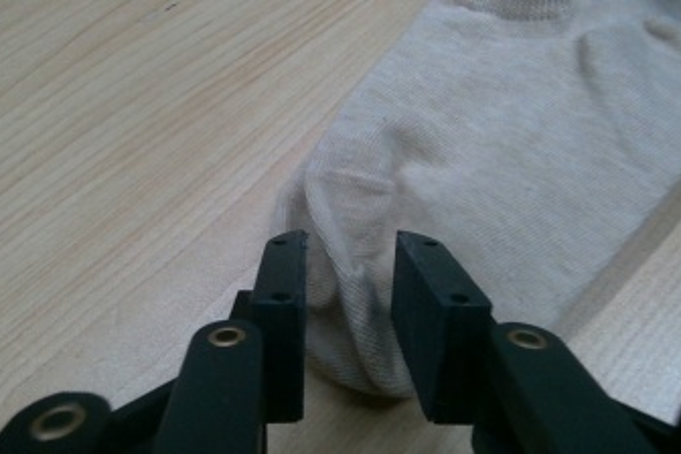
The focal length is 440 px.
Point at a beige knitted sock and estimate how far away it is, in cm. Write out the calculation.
Location: (521, 130)
Edges: (382, 61), (612, 257)
Size in the image = √((612 − 382)² + (257 − 61)²) = 302 px
Actual size ≈ 8.4 cm
Distance = focal length × actual size / size in the image = 440 × 8.4 / 302 = 12.2 cm
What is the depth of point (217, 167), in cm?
14.6
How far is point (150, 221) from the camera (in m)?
0.139
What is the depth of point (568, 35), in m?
0.138
